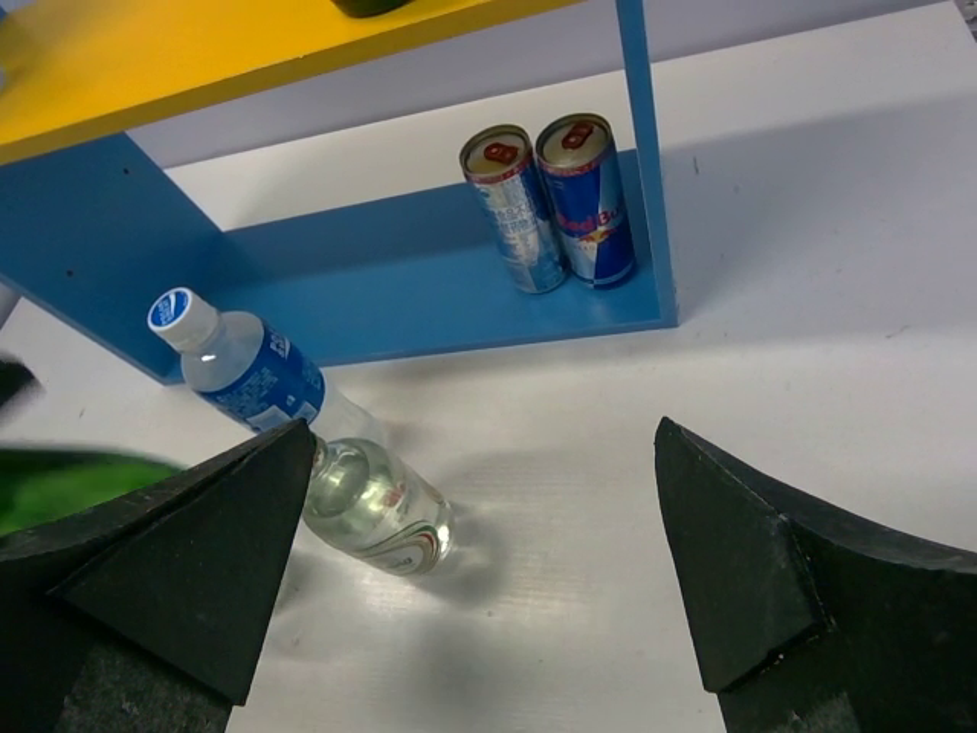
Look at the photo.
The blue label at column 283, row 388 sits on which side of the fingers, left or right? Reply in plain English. Looks like left.
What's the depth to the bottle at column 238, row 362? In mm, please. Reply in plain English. Depth: 353 millimetres.
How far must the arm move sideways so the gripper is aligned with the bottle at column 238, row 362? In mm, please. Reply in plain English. 151 millimetres to the left to line up with the bottle at column 238, row 362.
